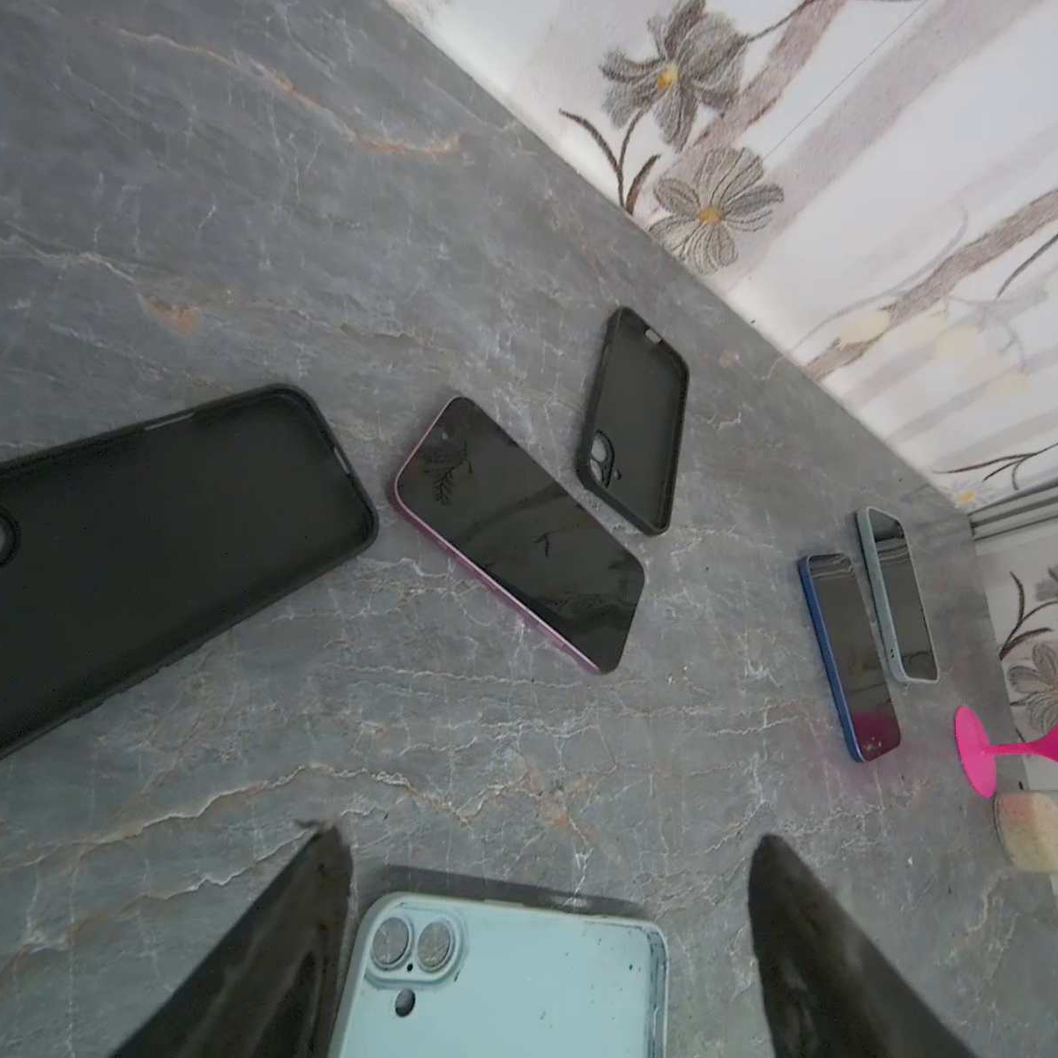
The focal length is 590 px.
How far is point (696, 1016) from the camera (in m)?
0.284
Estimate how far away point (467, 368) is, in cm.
32.2
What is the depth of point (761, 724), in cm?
38.0
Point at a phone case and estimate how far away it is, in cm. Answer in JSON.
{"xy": [163, 523], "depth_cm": 20.8}
